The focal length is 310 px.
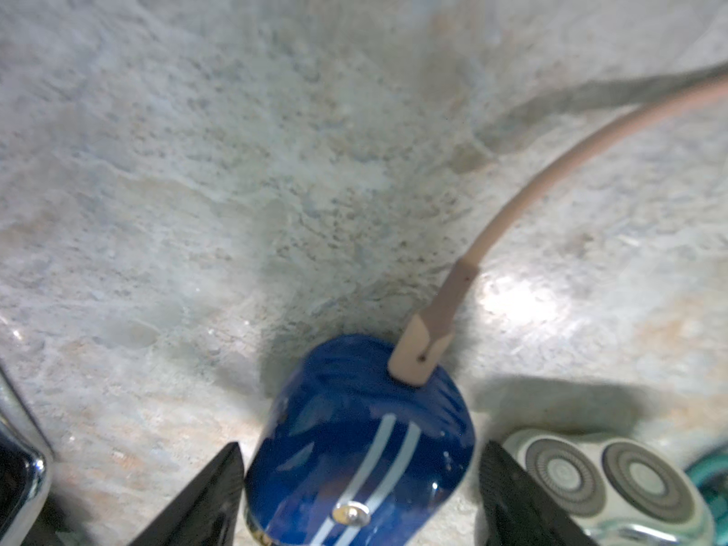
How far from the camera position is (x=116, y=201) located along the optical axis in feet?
0.253

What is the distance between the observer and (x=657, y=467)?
0.090m

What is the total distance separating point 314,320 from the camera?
0.091 meters

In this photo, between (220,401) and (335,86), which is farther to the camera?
(220,401)

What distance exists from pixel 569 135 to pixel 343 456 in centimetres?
8.3

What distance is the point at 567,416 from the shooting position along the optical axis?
102mm

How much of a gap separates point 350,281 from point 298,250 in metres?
0.016

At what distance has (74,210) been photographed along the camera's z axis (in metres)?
0.079

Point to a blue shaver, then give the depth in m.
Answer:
[347,415], 0.074 m

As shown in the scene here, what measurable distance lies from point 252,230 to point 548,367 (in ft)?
0.307

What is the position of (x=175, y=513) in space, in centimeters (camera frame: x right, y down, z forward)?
(-4.1, 4.9, 6.5)

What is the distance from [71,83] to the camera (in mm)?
65

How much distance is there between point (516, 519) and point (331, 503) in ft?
0.148

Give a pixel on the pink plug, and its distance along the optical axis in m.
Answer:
[423, 349], 0.084 m

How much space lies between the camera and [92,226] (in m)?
0.081

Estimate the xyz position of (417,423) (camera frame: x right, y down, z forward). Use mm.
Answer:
(13, 35, 75)

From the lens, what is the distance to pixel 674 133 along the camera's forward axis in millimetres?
61

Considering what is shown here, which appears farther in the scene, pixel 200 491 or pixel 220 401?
pixel 220 401

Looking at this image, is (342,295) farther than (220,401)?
No
